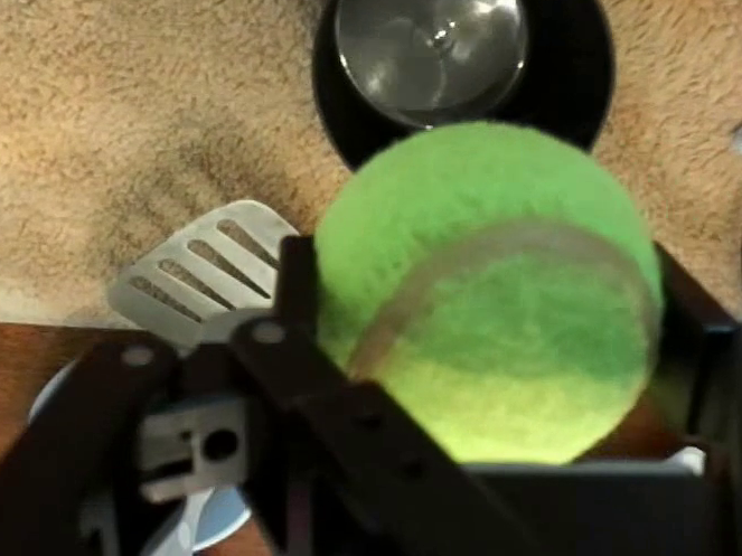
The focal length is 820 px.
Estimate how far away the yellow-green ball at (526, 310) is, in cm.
13.9
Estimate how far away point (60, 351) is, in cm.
30.7
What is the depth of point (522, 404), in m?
0.138
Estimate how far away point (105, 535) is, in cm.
9.3
